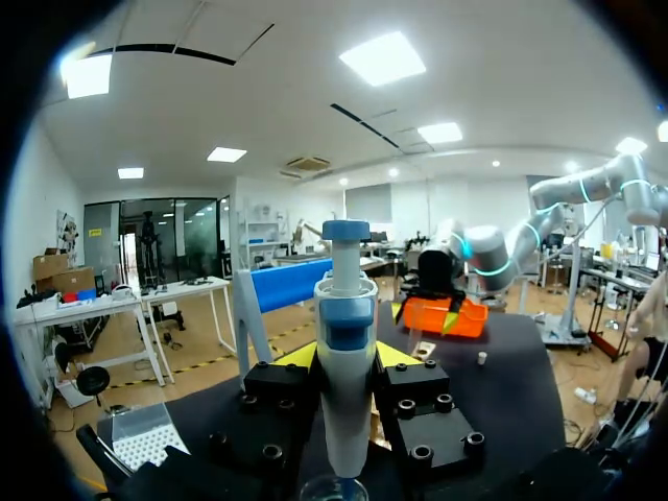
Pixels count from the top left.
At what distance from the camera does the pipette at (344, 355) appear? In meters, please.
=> Roughly 0.09 meters
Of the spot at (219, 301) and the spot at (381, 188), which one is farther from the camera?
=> The spot at (381, 188)
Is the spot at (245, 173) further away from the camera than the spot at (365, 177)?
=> No
